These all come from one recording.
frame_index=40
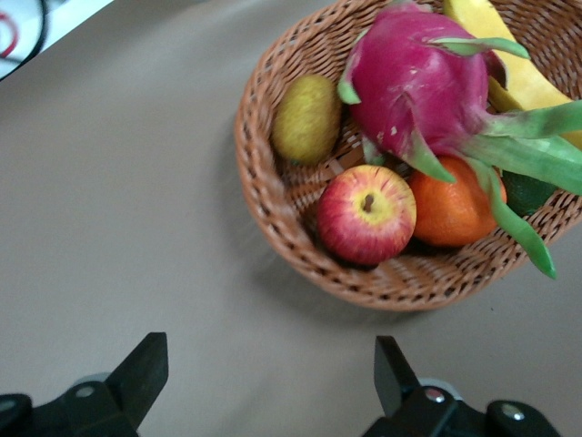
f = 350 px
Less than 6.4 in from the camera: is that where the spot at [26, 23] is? No
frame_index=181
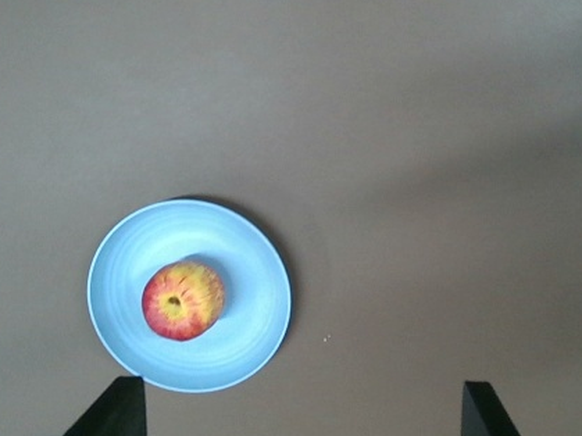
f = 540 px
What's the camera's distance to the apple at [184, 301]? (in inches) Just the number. 19.6
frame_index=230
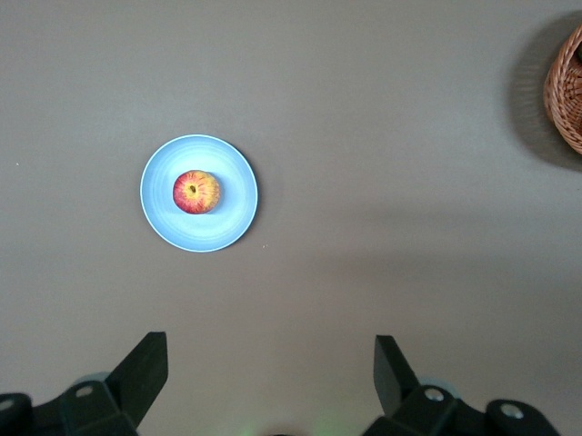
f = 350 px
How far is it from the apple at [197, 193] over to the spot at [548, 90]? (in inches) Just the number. 22.9
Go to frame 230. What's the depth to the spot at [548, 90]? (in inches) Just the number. 21.9
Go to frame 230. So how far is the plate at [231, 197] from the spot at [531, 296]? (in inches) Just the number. 22.7
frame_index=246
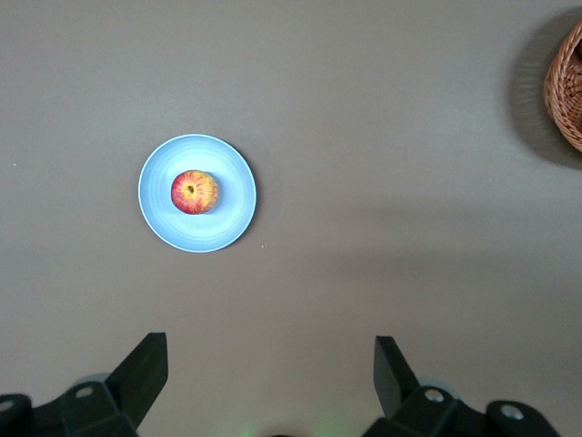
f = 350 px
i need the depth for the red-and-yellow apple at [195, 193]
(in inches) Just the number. 21.8
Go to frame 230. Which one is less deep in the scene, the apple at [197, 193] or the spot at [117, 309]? apple at [197, 193]
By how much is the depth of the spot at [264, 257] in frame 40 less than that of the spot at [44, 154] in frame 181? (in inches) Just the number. 9.7
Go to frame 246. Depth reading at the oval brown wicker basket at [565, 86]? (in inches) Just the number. 21.6
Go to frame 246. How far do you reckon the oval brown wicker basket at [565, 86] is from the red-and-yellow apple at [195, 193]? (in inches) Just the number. 23.8
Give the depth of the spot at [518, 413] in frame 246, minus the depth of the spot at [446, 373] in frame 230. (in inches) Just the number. -22.6
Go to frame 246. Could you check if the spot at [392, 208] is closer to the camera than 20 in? No
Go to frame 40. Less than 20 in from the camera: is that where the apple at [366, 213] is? Yes
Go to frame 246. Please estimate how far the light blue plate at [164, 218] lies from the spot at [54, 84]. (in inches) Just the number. 11.4
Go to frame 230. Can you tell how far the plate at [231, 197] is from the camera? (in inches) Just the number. 24.1
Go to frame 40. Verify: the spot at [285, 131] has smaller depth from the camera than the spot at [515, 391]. Yes
